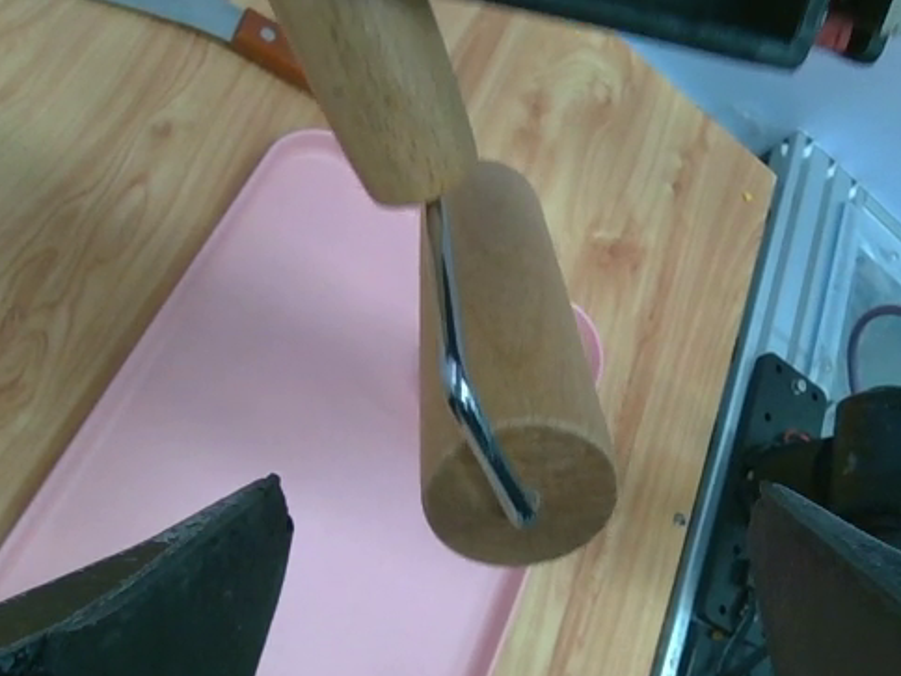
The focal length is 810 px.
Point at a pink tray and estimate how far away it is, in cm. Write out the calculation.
Position in the image: (265, 380)
Opposite edges: (123, 365), (506, 625)
Size in the image = √((506 − 123)² + (625 − 365)²) = 463 px
Actual size ≈ 22.6 cm
Distance = focal length × actual size / size in the image = 810 × 22.6 / 463 = 39.5 cm
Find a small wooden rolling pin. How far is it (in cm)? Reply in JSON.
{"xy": [360, 27], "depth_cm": 11.4}
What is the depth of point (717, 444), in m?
0.540
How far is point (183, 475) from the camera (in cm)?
35.7
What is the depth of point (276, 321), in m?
0.394
